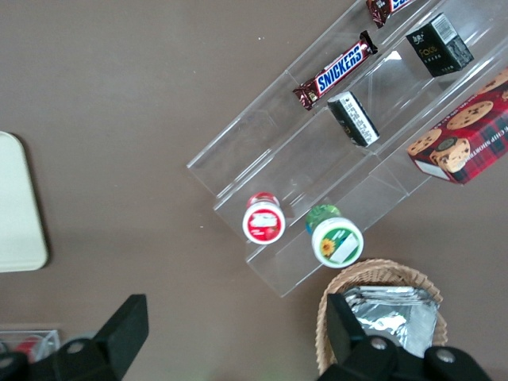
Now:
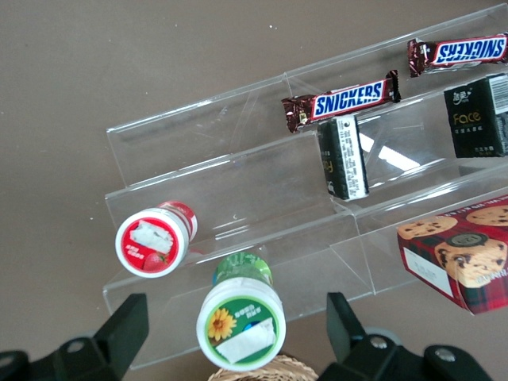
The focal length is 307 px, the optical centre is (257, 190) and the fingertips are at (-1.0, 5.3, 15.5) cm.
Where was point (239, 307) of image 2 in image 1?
[333, 234]
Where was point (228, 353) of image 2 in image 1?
[337, 259]
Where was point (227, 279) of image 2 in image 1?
[318, 224]
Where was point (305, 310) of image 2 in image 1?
[369, 223]
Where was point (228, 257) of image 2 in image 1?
[310, 212]
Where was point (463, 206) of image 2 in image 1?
[446, 115]
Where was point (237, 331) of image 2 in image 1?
[337, 246]
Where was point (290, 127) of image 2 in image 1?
[306, 107]
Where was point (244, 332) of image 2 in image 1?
[341, 245]
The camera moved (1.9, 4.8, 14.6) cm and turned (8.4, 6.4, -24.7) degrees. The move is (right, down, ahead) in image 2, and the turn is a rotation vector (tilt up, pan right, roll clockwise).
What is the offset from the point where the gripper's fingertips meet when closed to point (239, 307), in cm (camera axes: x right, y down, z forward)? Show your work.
Match in image 1: (333, 234)
Lens distortion: small
Without the rotation = (333, 234) rotated by (-8.4, -6.4, 24.7) degrees = (265, 300)
Shift in x = 265 - 239 = 26 px
Pixels from centre = 265 - 257 = 8 px
Depth = (focal length * move right - pixels from centre * move ahead) / shift = (307 * 1.9 - 8 * 14.6) / 26 = (583.3 - 116.8) / 26 = 466.5 / 26 = 17.9 cm
Right of the camera = (x - centre x) * depth / focal length = (239 - 257) * 17.9 / 307 = -1.0 cm
Down from the camera = (y - centre y) * depth / focal length = (307 - 190) * 17.9 / 307 = 6.8 cm
Offset = (right, down, depth) - fingertips = (-1.0, 6.8, 17.9) - (-1.0, 5.3, 15.5) = (0.0, 1.5, 2.4) cm
Is that point where the fingertips would close? no
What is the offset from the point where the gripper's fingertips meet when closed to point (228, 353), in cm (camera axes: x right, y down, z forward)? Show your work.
Match in image 1: (337, 259)
Lens distortion: small
Without the rotation = (337, 259) rotated by (-8.4, -6.4, 24.7) degrees = (259, 327)
Shift in x = 259 - 228 = 31 px
Pixels from centre = 259 - 257 = 2 px
Depth = (focal length * move right - pixels from centre * move ahead) / shift = (307 * 1.9 - 2 * 14.6) / 31 = (583.3 - 29.2) / 31 = 554.1 / 31 = 17.9 cm
Right of the camera = (x - centre x) * depth / focal length = (228 - 257) * 17.9 / 307 = -1.7 cm
Down from the camera = (y - centre y) * depth / focal length = (353 - 190) * 17.9 / 307 = 9.5 cm
Offset = (right, down, depth) - fingertips = (-1.7, 9.5, 17.9) - (-1.0, 5.3, 15.5) = (-0.7, 4.2, 2.4) cm
Is that point where the fingertips would close? no
